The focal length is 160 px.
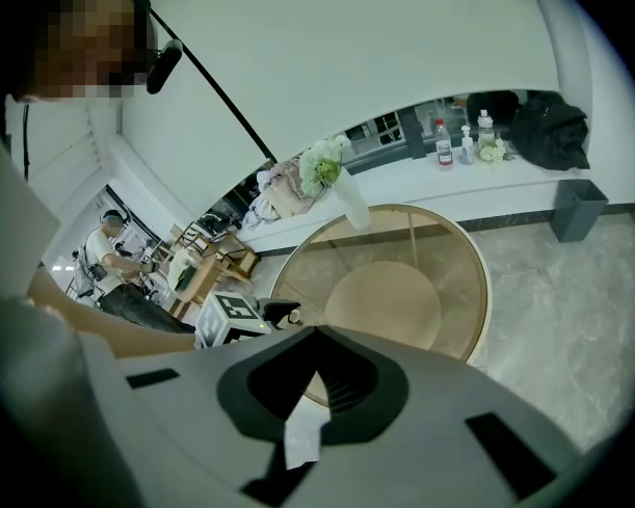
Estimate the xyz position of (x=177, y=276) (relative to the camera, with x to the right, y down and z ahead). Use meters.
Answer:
(-2.503, 0.422, 2.247)

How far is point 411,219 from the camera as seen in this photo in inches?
19.33

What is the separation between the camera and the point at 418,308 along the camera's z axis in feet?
1.595

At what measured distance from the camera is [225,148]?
948 mm

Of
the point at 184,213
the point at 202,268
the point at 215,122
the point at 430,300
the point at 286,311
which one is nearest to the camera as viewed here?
the point at 286,311

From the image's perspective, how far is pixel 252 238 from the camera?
4.853 ft

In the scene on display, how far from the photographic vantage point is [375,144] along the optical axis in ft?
3.158

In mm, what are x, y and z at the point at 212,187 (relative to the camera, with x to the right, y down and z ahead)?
(-1060, -667, 1339)

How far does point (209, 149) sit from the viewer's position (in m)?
0.980

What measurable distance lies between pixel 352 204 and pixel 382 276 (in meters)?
0.366

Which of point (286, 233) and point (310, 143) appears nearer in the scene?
point (310, 143)

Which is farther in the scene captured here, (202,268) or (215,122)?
(202,268)

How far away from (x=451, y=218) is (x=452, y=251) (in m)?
0.490

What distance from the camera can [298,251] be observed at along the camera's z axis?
63.6 cm

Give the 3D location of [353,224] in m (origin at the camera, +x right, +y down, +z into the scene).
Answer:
(0.119, -0.095, 0.501)

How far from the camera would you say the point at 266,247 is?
61.23 inches

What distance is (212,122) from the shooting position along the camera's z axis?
0.784 meters

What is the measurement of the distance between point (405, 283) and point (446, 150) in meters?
0.584

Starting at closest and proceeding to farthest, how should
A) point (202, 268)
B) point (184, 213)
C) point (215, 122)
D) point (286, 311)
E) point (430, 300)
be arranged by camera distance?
point (286, 311), point (430, 300), point (215, 122), point (202, 268), point (184, 213)

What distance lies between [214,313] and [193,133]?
1.526 metres

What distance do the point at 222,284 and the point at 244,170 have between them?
1533mm

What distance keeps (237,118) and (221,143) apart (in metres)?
0.269

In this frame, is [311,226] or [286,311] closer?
[286,311]
